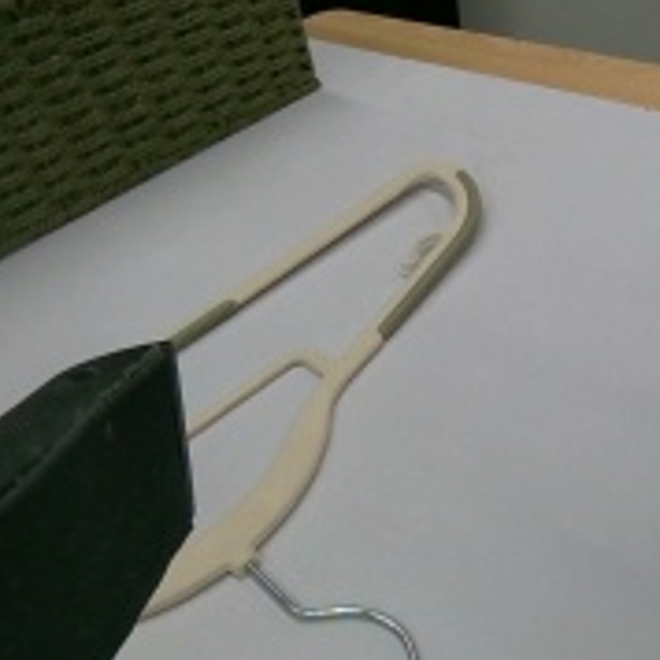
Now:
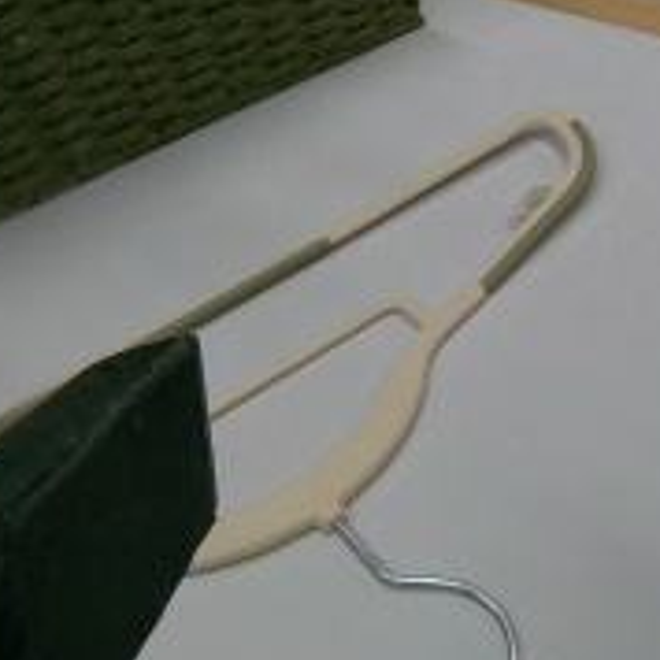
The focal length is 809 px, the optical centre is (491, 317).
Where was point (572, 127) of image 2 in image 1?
[459, 177]
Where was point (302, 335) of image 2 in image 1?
[211, 394]
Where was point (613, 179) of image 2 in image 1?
[499, 223]
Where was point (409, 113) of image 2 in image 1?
[308, 173]
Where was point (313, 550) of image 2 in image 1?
[228, 595]
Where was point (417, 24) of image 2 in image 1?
[313, 86]
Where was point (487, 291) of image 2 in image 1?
[384, 337]
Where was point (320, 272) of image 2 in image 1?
[227, 332]
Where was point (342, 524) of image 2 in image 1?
[255, 567]
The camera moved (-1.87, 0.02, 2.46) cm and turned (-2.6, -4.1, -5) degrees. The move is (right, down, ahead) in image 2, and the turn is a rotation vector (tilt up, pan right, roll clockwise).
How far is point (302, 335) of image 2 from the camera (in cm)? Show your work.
Same point in image 1: (211, 394)
Lens distortion: small
Corrected for the turn = (211, 394) rotated by (2.6, 4.1, 5) degrees = (271, 334)
Shift in x = 271 - 302 = -31 px
Pixels from centre = 271 - 491 = -220 px
Depth = (focal length * move right - pixels from centre * move ahead) / shift = (809 * (-1.87) - (-220) * 2.46) / (-31) = (-1512.83 - (-541.2)) / (-31) = -971.63 / (-31) = 31.3 cm
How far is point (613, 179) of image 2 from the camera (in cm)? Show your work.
Same point in image 1: (499, 223)
Lens distortion: small
Corrected for the turn = (499, 223) rotated by (2.6, 4.1, 5) degrees = (567, 189)
Shift in x = 567 - 613 = -46 px
Pixels from centre = 567 - 491 = 76 px
Depth = (focal length * move right - pixels from centre * move ahead) / shift = (809 * (-1.87) - 76 * 2.46) / (-46) = (-1512.83 - 186.96) / (-46) = -1699.79 / (-46) = 37.0 cm
